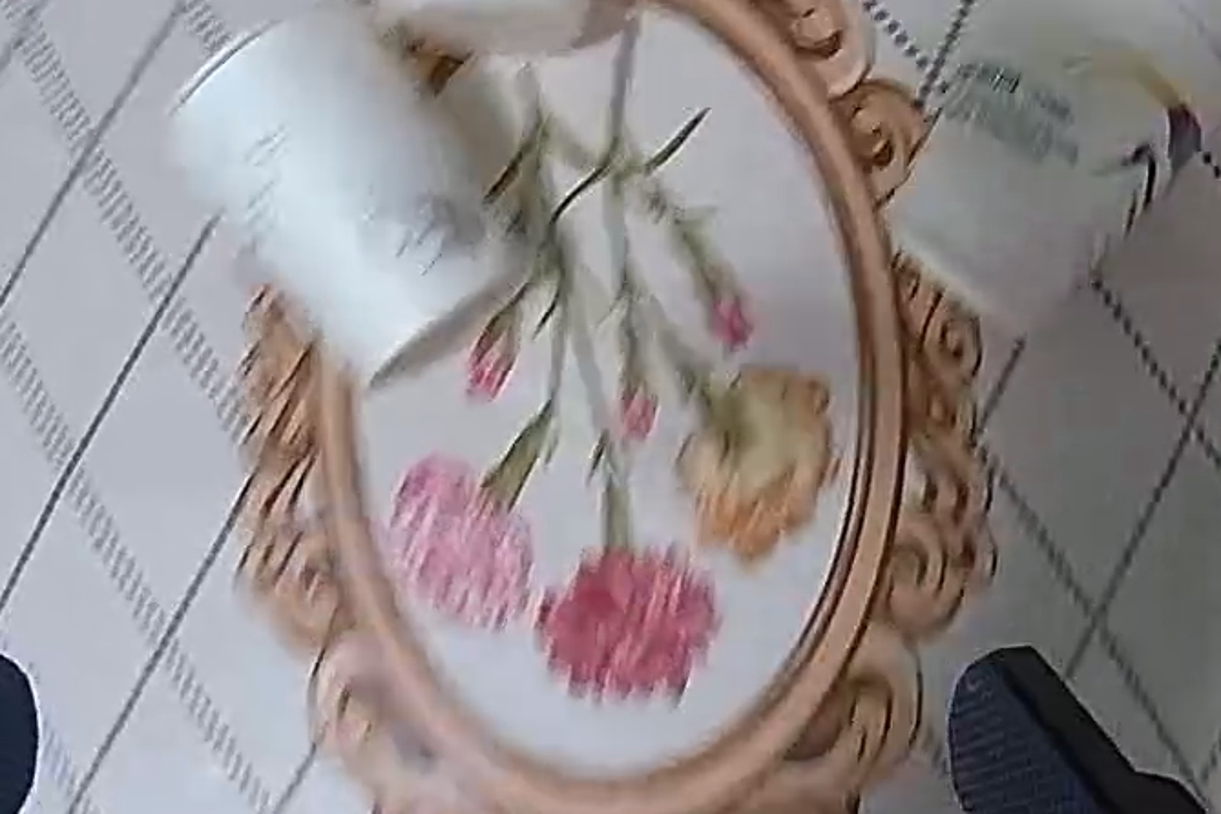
The physical width of the white cup located at [311, 135] comes out to 6.1 centimeters.
The true length of the white cup located at [311, 135], not its pixel size, is 9.5 centimeters.
The white cup located at [311, 135] is at a depth of 27.3 centimeters.
